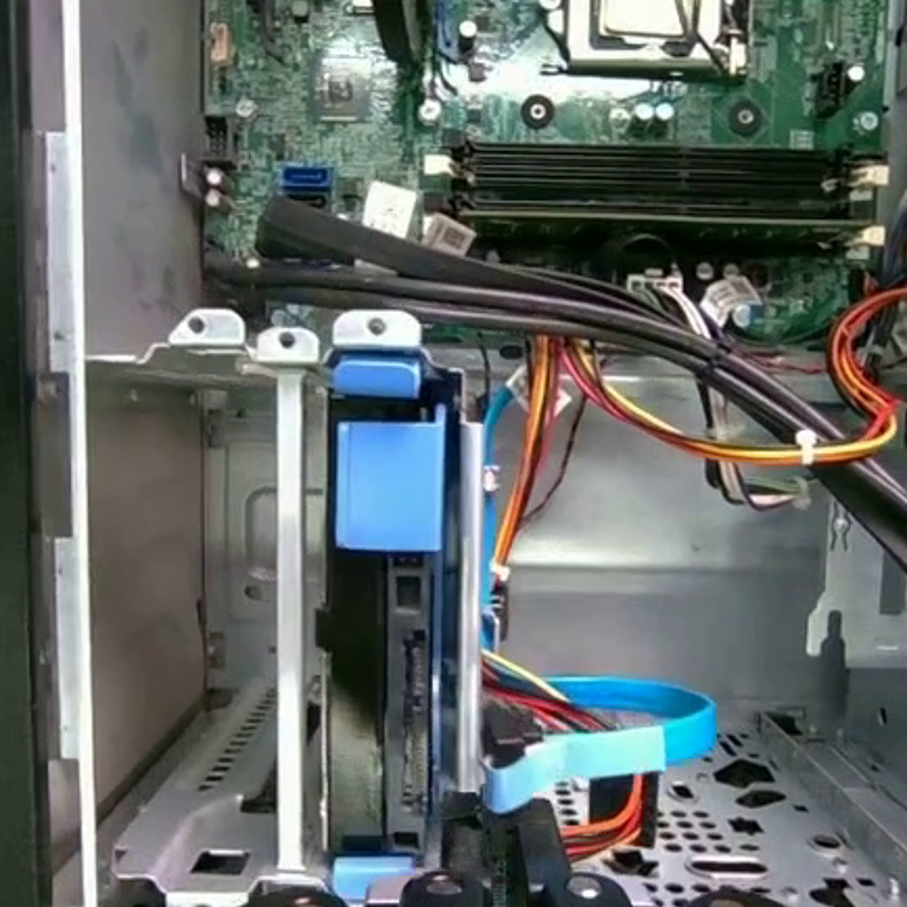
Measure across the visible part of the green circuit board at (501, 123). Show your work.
Physical size: about 23.9 cm
Endpoints: (210, 123), (882, 123)
Size in the image = 882 - 210 = 672 px
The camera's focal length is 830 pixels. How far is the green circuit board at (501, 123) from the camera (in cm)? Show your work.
Depth = focal length * physical size / size in the image = 830 * 23.9 / 672 = 29.5 cm
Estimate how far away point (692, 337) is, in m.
0.242
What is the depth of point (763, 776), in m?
0.282
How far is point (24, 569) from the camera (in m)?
0.153
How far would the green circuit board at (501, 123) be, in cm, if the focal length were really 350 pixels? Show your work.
Depth = focal length * physical size / size in the image = 350 * 23.9 / 672 = 12.4 cm
